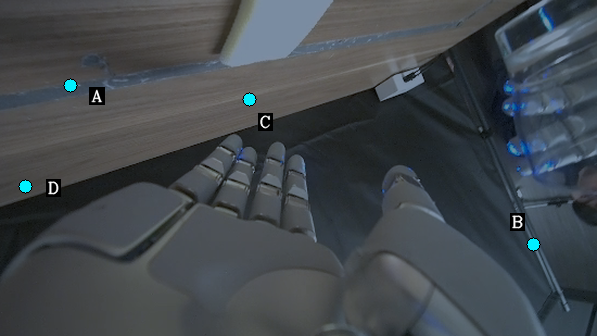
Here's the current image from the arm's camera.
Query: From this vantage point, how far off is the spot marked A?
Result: 165 mm
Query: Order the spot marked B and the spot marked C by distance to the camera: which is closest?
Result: The spot marked C
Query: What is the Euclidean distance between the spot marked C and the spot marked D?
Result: 300 mm
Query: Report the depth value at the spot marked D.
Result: 281 mm
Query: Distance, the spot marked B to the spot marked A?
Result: 1219 mm
